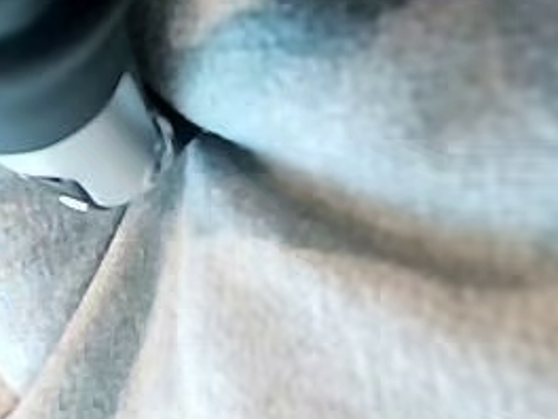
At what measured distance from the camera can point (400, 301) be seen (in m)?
0.090

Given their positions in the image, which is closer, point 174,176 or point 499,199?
point 499,199

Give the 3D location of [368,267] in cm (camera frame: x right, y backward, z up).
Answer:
(1.1, -9.3, -0.7)

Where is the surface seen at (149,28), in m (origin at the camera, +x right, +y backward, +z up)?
(-0.019, -0.096, 0.027)

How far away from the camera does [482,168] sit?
0.085 metres

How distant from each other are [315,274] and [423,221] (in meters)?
0.016

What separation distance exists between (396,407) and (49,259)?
0.060 metres

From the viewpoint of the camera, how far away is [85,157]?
0.095 metres

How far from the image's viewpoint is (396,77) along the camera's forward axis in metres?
0.084

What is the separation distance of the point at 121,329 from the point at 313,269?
0.038m

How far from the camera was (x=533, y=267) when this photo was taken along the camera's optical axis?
86mm

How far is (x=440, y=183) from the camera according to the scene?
3.41 inches

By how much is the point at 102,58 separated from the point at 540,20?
5.1cm

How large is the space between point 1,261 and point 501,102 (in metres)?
0.080

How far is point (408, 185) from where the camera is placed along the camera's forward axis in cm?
8.8

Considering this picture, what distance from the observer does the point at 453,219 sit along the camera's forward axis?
88 mm

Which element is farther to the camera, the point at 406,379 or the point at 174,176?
the point at 174,176

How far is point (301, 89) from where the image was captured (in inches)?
3.51

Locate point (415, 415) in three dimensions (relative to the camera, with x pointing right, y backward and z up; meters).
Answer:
(0.016, -0.089, -0.025)

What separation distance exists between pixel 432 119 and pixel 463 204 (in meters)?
0.011

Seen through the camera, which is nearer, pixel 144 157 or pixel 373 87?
pixel 373 87
